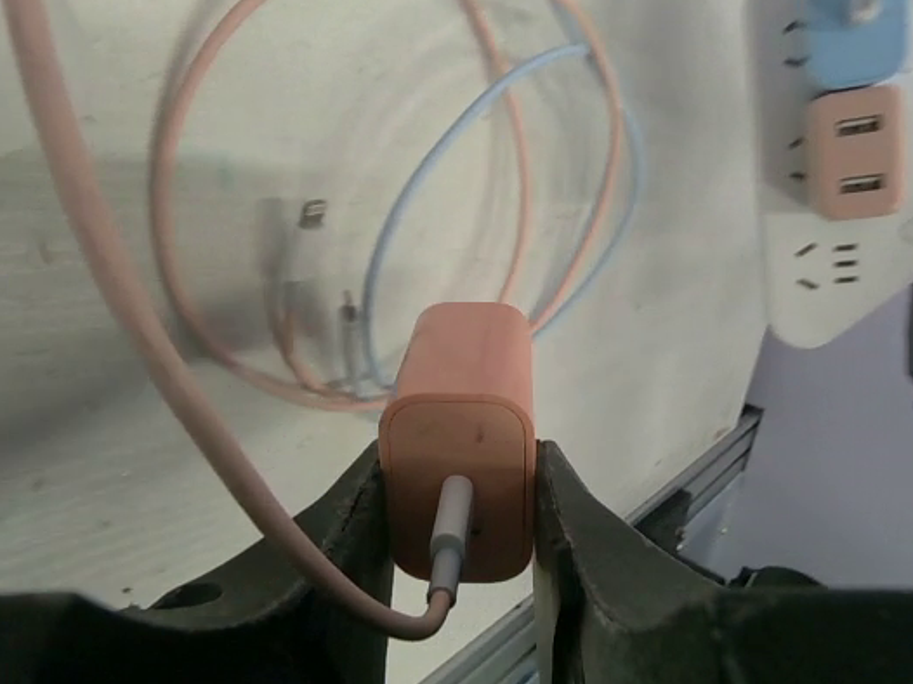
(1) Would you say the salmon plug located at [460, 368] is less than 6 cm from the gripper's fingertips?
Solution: Yes
